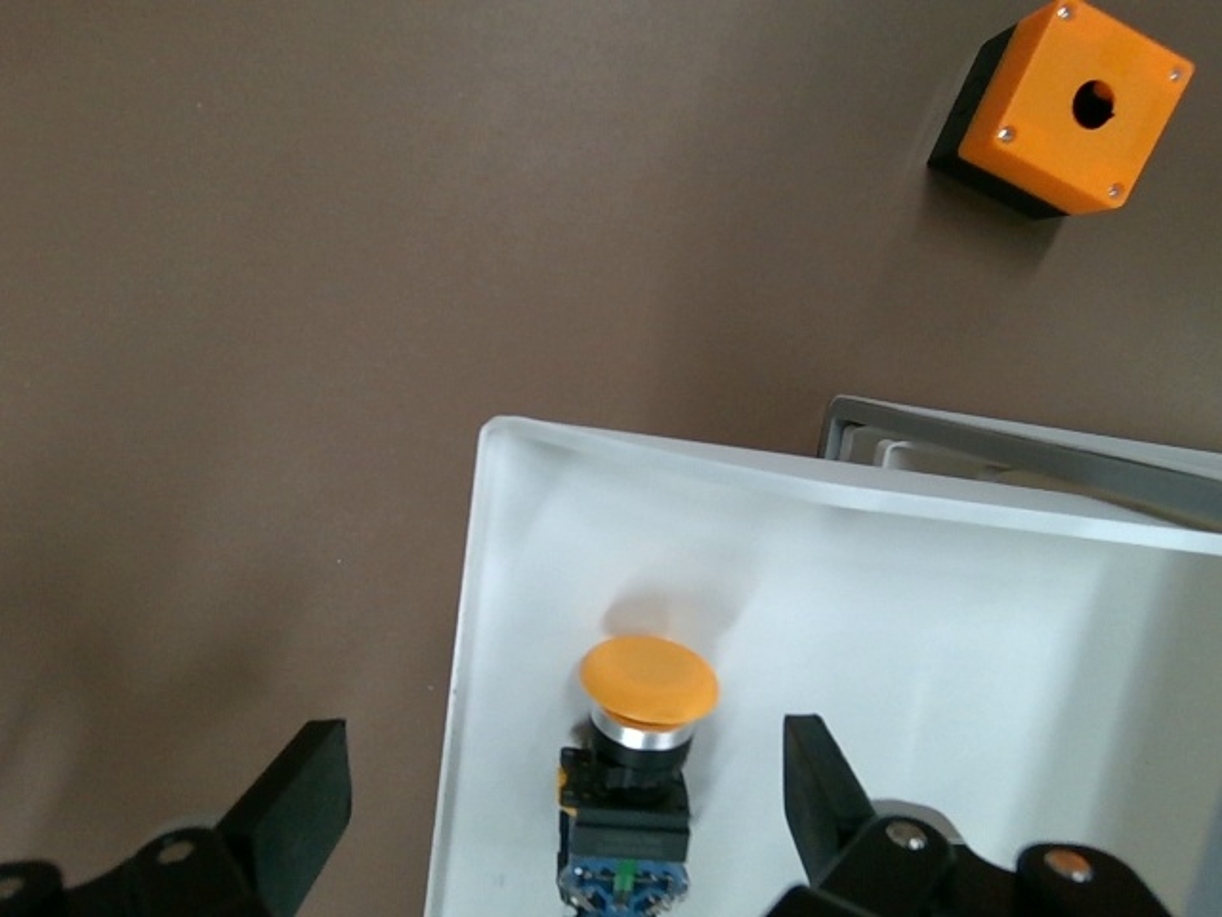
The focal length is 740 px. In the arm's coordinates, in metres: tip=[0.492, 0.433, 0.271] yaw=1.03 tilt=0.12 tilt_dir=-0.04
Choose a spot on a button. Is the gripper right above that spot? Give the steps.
Button: at (646, 711)
Where the gripper would land: (566, 633)
Error right in the picture ~ 0.021 m
Error up in the picture ~ -0.013 m
Picture right, in the arm's axes = (cos(yaw), sin(yaw)) = (cos(1.03), sin(1.03)) = (0.515, 0.857)
Picture up, in the arm's axes = (-sin(yaw), cos(yaw)) = (-0.857, 0.515)
Move = error right * picture right + error up * picture up = 0.021 * (0.515, 0.857) + (-0.013) * (-0.857, 0.515) = (0.022, 0.011) m
Target = tip + move = (0.492, 0.433) + (0.022, 0.011) = (0.514, 0.444) m
Length of the move = sqrt(0.022**2 + 0.011**2) = 0.025 m
Lined up (within 0.02 m)? 0.025 >= 0.02, so no
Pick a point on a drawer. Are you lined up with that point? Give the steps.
Drawer: at (860, 631)
Where the gripper would land: (566, 633)
Error right in the picture ~ 0.088 m
Error up in the picture ~ -0.005 m
Picture right, in the arm's axes = (cos(yaw), sin(yaw)) = (cos(1.03), sin(1.03)) = (0.515, 0.857)
Picture up, in the arm's axes = (-sin(yaw), cos(yaw)) = (-0.857, 0.515)
Move = error right * picture right + error up * picture up = 0.088 * (0.515, 0.857) + (-0.005) * (-0.857, 0.515) = (0.050, 0.073) m
Target = tip + move = (0.492, 0.433) + (0.050, 0.073) = (0.542, 0.506) m
Length of the move = sqrt(0.050**2 + 0.073**2) = 0.088 m
Lined up (within 0.02 m)? 0.088 >= 0.02, so no
